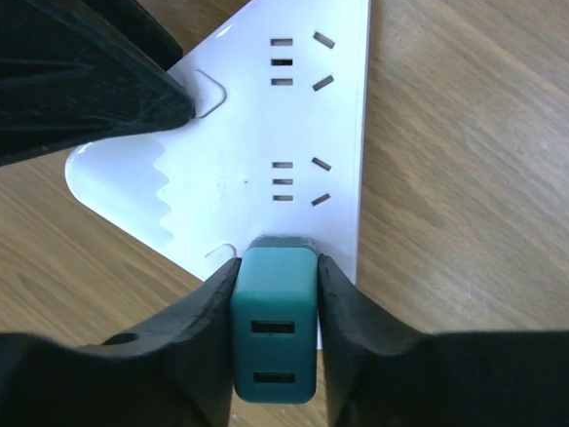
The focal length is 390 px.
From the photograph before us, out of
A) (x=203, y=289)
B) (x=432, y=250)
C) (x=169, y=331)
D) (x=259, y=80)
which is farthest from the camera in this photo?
(x=432, y=250)

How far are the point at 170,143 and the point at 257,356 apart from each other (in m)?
0.081

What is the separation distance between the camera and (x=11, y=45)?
92 mm

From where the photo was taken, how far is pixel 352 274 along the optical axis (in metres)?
0.156

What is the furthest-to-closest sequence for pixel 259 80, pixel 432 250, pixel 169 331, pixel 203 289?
pixel 432 250 → pixel 259 80 → pixel 203 289 → pixel 169 331

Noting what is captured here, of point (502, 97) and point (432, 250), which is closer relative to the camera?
point (502, 97)

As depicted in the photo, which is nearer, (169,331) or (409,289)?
(169,331)

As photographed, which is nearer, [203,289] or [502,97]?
[203,289]

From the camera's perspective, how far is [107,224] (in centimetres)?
22.2

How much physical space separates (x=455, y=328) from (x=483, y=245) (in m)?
0.044

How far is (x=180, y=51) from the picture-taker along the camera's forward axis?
0.146 meters

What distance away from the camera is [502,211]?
154mm

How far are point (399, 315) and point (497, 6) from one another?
0.134 metres

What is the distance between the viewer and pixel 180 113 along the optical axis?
12.8 cm

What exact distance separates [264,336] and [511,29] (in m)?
0.134

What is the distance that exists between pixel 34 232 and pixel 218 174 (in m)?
0.168

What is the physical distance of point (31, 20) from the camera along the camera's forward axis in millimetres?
90

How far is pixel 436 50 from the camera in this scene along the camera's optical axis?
14.3 cm

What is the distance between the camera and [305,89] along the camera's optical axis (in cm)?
13.1

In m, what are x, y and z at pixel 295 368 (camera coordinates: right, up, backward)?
(0.003, -0.045, -0.112)

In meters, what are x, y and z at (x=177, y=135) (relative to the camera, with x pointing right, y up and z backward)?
(-0.039, 0.028, -0.142)

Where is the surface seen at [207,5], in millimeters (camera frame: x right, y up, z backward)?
(-33, 89, -164)

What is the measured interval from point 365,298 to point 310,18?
93 millimetres
